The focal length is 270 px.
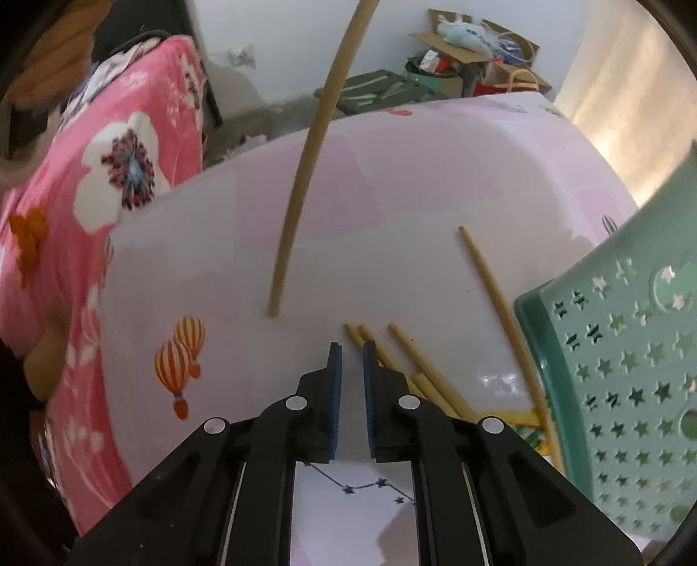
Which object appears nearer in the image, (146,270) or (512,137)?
(146,270)

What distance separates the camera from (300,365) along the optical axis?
0.148 metres

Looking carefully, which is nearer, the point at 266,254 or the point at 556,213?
the point at 266,254

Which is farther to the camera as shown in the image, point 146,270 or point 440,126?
point 440,126

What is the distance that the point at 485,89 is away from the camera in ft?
2.485

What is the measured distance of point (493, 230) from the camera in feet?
0.606

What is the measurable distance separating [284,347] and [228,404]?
0.052m

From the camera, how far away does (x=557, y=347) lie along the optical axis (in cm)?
12.5

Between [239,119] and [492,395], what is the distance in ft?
4.563

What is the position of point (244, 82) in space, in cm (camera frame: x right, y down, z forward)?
(-51.8, -94.8, 89.9)

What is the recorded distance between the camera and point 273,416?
71mm

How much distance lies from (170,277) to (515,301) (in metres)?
0.247

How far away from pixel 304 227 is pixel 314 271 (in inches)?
1.37

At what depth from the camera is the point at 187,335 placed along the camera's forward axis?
0.151 meters

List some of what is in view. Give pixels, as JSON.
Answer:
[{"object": "basket", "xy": [632, 392]}]

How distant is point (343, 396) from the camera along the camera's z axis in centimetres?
14.2

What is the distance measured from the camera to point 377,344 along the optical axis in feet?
0.500

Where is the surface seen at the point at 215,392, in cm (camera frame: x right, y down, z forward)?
(-8.6, 6.5, 13.9)
